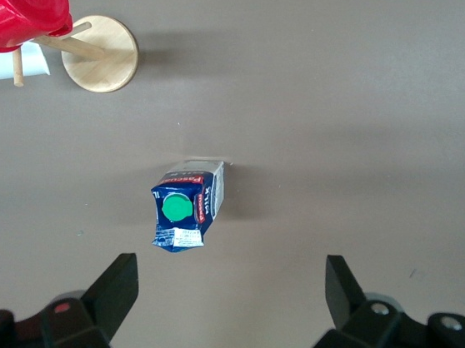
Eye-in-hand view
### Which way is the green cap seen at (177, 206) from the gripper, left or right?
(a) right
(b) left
(b)

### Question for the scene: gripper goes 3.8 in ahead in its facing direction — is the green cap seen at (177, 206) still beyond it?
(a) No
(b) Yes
(b)

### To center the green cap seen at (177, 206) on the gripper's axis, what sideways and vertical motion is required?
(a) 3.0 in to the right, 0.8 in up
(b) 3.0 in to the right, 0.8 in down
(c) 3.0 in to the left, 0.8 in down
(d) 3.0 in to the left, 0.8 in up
(c)

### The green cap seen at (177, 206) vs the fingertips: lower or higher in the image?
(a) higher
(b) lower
(a)

